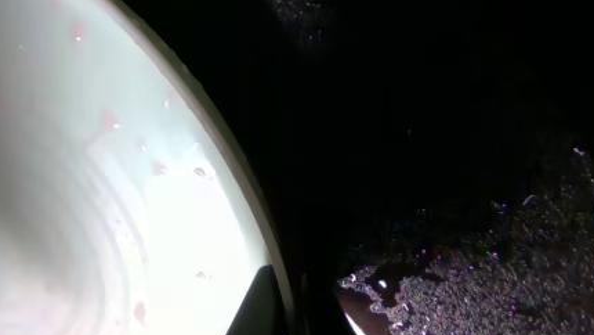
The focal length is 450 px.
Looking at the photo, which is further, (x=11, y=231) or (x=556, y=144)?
(x=11, y=231)

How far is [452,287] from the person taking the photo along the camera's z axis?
0.10 m

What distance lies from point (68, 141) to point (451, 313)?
9.1 cm

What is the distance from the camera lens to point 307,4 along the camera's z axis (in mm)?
79

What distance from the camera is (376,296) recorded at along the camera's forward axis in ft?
0.33

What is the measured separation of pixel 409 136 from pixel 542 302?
43 millimetres

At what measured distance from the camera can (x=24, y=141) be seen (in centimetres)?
10.0

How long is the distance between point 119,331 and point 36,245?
1.19 inches

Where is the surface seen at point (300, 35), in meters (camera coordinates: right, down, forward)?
(0.001, -0.024, 0.081)

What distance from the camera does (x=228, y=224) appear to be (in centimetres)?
9.6

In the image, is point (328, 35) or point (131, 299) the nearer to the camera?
point (328, 35)

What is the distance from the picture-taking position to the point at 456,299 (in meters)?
0.10

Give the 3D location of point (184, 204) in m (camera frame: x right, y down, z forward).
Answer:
(-0.024, 0.008, 0.097)

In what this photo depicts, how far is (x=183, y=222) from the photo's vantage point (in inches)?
3.87

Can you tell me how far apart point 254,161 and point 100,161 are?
0.04 meters

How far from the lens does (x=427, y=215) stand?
0.09 meters
